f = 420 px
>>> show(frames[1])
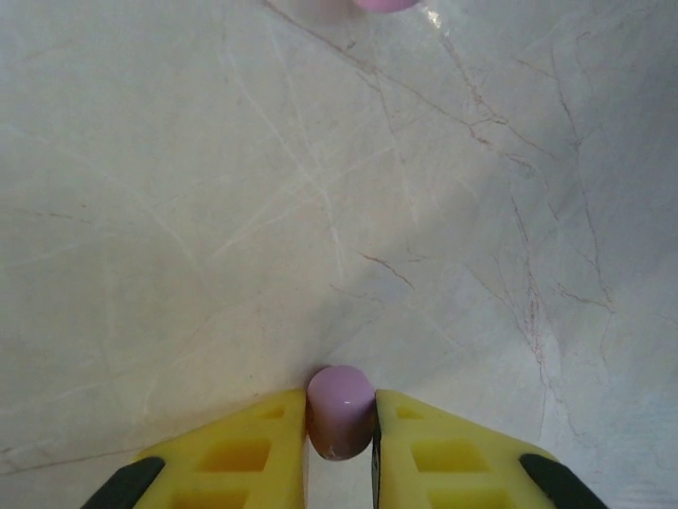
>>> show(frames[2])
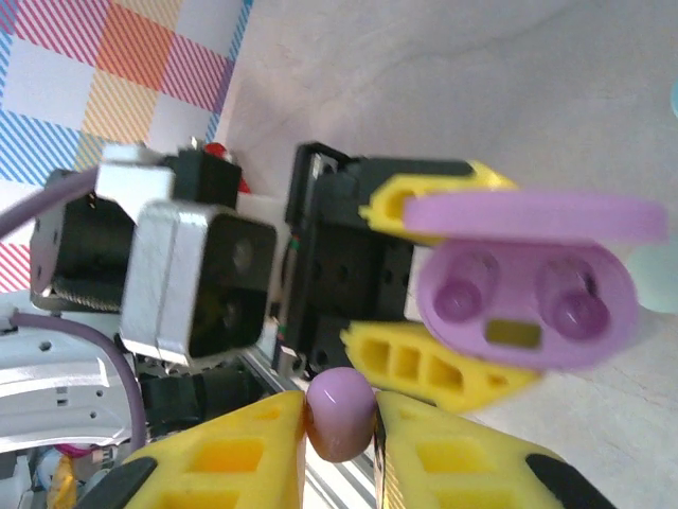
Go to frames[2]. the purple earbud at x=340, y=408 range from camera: 8.2 centimeters
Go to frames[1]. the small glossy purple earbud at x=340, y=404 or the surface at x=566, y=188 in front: the small glossy purple earbud at x=340, y=404
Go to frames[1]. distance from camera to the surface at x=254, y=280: 7.7 centimeters
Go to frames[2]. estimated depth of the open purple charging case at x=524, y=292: 11.9 centimeters
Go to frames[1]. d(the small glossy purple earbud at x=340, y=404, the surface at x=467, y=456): 2.5 centimeters
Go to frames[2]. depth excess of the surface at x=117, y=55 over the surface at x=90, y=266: 39.0 centimeters
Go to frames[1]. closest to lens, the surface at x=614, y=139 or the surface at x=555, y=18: the surface at x=555, y=18
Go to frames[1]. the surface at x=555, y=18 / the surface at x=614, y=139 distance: 4.4 centimeters
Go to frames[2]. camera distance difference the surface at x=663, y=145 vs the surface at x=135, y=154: 11.9 centimeters
